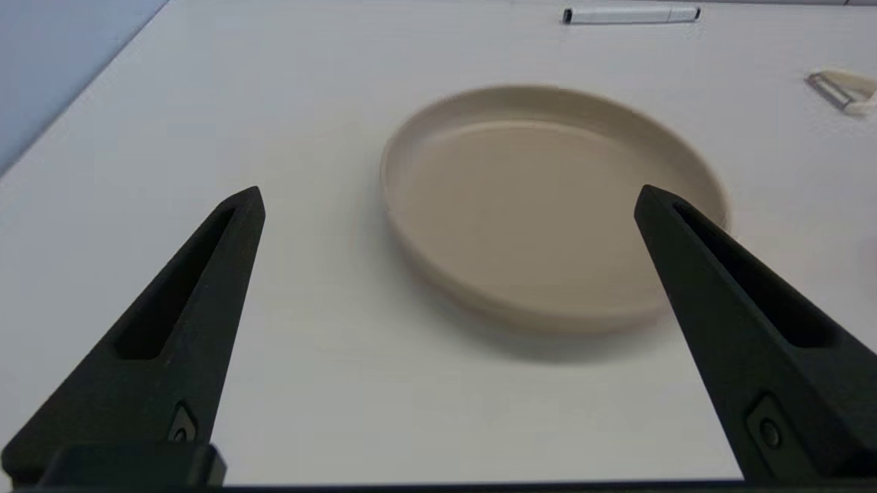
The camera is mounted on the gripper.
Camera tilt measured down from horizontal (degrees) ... 47°
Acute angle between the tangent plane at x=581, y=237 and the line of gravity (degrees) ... 88°
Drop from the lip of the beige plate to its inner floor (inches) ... 1.0 inches
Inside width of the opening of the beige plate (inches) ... 8.1 inches
